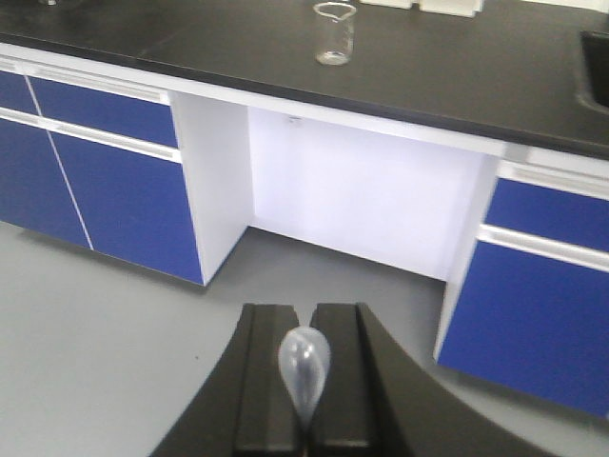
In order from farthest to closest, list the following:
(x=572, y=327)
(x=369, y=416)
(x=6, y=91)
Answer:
(x=6, y=91), (x=572, y=327), (x=369, y=416)

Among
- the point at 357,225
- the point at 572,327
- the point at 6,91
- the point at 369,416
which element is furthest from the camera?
the point at 357,225

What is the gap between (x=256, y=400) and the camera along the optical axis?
0.082 m

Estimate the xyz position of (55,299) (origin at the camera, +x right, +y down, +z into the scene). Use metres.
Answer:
(-0.729, 0.247, 1.382)

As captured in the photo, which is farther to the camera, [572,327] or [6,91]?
[6,91]

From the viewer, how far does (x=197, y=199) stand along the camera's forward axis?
1146mm

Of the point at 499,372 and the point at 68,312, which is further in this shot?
the point at 68,312

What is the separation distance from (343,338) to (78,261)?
1.581 m

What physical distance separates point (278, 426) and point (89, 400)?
4.065 ft

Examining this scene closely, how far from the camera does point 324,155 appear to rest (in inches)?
50.29

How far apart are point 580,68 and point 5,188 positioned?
1.490m

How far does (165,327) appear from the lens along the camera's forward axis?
1301mm

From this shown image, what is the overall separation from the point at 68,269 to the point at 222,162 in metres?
0.660

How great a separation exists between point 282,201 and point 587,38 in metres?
0.878

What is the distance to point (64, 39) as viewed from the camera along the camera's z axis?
0.966 meters

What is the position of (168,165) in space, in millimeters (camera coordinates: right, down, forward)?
(-309, -115, 1069)

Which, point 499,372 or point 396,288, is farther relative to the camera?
point 396,288

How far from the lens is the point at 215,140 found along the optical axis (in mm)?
1165

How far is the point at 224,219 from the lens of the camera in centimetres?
131.5

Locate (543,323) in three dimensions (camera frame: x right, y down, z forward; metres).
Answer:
(0.471, 0.212, 0.924)

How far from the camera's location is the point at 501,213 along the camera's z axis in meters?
0.821

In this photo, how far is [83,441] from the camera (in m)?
1.049

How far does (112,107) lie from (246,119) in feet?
1.258
